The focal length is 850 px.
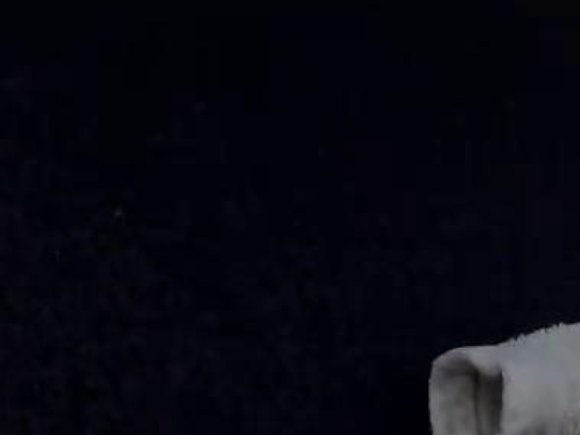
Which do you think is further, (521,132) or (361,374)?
(521,132)

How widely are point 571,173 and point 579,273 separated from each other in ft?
0.137

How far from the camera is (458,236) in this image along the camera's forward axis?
259mm

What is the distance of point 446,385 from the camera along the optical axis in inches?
8.89

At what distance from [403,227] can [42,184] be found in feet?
0.357

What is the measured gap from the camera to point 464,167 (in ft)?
0.902

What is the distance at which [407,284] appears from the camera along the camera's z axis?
245 mm

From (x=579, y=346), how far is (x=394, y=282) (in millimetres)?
63

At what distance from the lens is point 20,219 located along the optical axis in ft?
0.743

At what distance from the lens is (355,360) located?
228 mm

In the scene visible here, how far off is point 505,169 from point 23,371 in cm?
17.0

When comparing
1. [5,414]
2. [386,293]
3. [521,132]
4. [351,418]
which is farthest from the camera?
[521,132]

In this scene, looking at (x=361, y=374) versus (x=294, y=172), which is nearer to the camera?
(x=361, y=374)

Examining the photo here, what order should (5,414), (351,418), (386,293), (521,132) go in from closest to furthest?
1. (5,414)
2. (351,418)
3. (386,293)
4. (521,132)

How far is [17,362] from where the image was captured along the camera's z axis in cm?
20.4

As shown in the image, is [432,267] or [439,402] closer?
[439,402]

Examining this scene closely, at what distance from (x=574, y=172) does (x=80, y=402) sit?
0.610 feet

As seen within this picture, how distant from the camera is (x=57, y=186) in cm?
23.5

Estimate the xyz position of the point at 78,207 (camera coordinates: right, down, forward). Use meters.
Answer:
(-0.060, -0.002, 0.233)

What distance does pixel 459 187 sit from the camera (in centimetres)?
27.0

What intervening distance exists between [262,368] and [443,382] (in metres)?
0.050

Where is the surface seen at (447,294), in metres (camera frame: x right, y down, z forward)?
(0.047, 0.023, 0.246)

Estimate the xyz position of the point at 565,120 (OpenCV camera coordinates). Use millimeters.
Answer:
(103, -36, 300)
